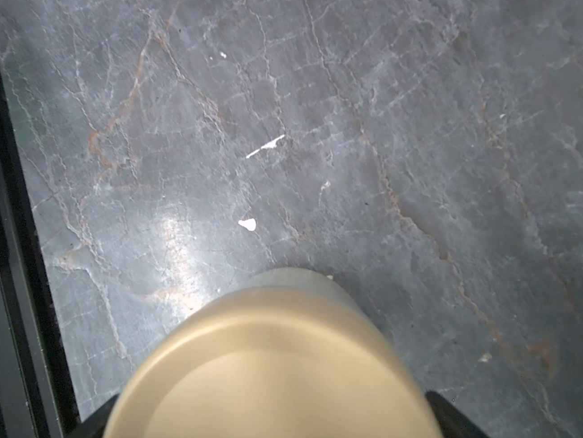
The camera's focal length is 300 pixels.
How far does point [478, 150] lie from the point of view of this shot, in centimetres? 17.5 centimeters
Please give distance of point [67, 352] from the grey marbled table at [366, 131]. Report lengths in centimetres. 22.5 centimeters
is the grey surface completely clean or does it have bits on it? it has a few small pale bits scattered on it.
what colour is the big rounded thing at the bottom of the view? it's a pale gold or beige colour.
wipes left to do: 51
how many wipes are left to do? there are 51 wipes left to do.
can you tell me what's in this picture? a grey marbled surface with light and rusty veins and a few small whitish bits, with a large rounded gold-beige object at the bottom and a dark edge on the left.
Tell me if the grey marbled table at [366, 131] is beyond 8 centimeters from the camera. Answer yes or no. yes
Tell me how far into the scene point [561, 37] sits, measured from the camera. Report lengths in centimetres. 17.7 centimeters
